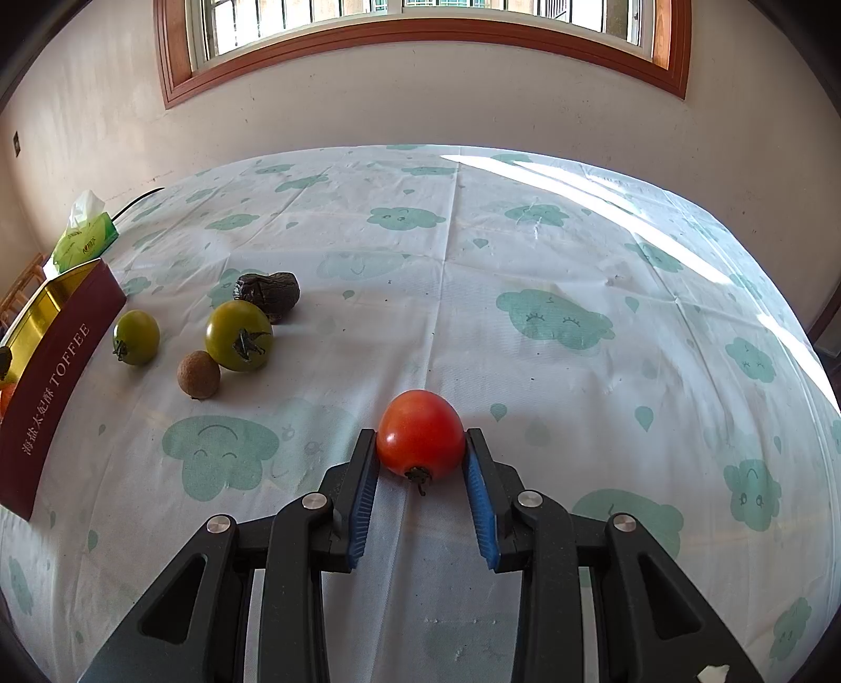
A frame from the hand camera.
Sliding the small round brown fruit @ (200, 373) straight sideways out of the frame, which way is the shorter trip, right or left? Return JSON. -> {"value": "left"}
Suppose a detector swapped the horizontal pixel positions of the red tomato @ (421, 432) and the small round brown fruit @ (200, 373), with x growing rightward. Would the x-value it gives the small round brown fruit @ (200, 373) be too small or too large? Return JSON. -> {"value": "too large"}
